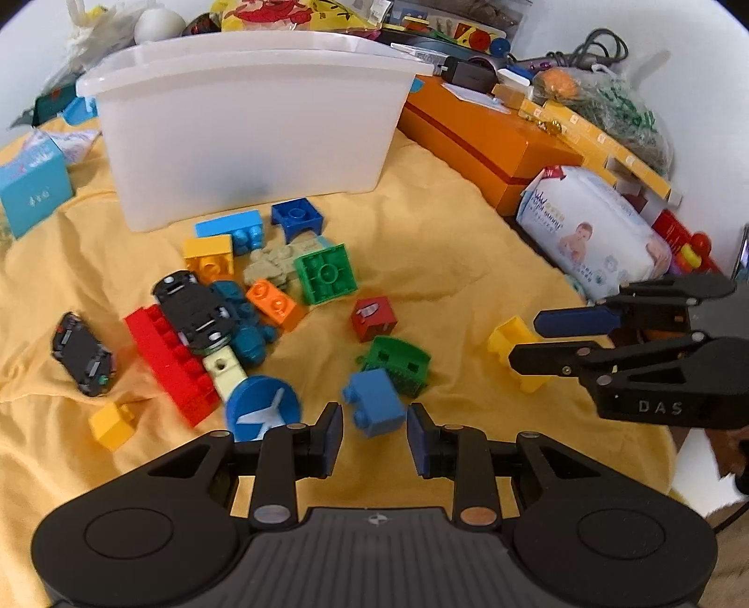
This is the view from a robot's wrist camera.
With x set to the wipes pack's center column, would img[:, :x] contain the light blue brick located at <375, 407>'s center?

yes

If a flashlight at the green brick located at <397, 359> were aimed straight at the wipes pack, which way across the photo would its beam point, right or left?

right

Would a line sliding down from the top of the photo reach the green brick located at <397, 359> before the wipes pack?

no

If someone behind the camera can't find the light blue brick located at <375, 407>, should I say check to the left or right of the blue airplane disc?

right

If the wrist turned the camera away from the blue airplane disc, would it be turning right or left?

right

